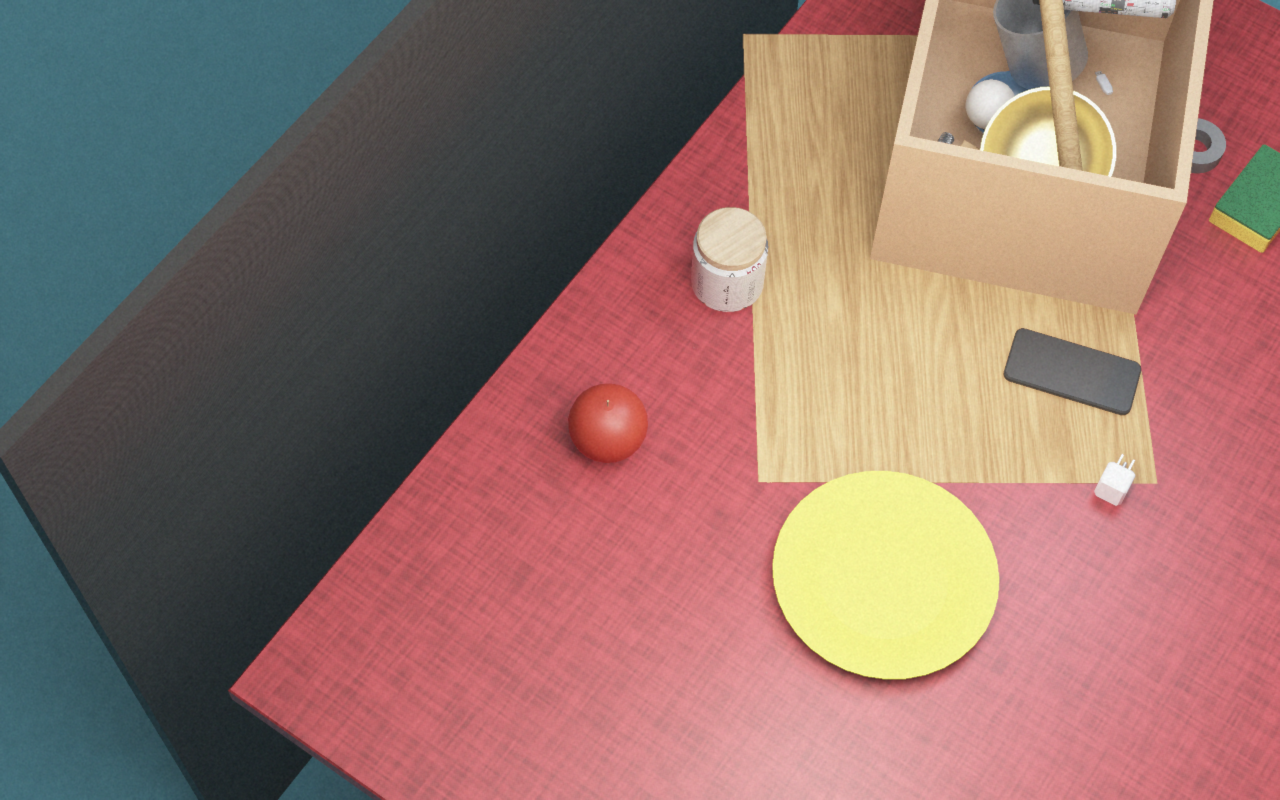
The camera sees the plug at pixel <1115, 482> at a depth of 2.1 metres.
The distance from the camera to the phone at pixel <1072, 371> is 2.2 metres.
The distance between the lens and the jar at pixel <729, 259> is 2.1 metres.
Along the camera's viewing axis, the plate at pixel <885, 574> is 2.1 metres out.
